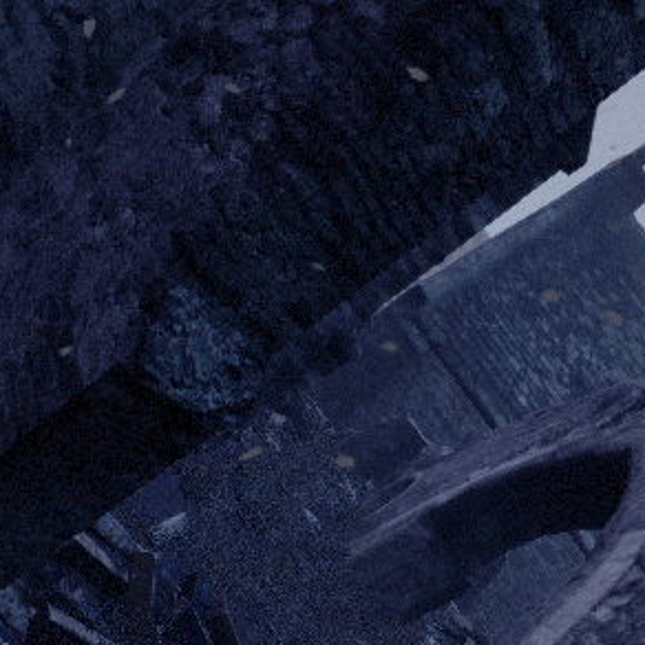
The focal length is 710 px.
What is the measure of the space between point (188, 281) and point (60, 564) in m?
2.85

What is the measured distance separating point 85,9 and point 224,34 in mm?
864

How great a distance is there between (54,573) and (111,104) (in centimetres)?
320

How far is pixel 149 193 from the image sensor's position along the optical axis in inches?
109

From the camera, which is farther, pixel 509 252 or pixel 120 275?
pixel 509 252

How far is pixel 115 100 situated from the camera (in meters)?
3.23

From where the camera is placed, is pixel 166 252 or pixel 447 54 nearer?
pixel 447 54

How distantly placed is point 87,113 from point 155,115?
515mm

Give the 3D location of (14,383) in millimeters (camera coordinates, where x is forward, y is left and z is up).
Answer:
(2564, 1190, -233)

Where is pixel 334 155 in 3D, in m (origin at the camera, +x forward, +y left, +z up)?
(2.39, -0.02, 0.56)

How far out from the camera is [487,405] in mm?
15543

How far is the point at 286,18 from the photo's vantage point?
2900mm

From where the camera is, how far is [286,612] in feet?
23.5

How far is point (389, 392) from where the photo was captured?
625 inches

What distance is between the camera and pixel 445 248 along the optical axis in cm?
739

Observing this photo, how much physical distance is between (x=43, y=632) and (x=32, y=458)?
1897 millimetres

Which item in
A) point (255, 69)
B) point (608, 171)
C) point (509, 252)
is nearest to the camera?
point (255, 69)

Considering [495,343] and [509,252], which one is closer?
[495,343]

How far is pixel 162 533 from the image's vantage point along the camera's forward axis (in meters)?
5.97

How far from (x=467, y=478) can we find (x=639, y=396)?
2.36m

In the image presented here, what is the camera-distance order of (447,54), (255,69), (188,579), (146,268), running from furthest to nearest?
(188,579) → (255,69) → (146,268) → (447,54)

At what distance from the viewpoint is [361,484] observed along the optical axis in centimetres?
1318

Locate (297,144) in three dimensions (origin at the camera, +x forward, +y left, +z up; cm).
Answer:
(248, 10, 62)
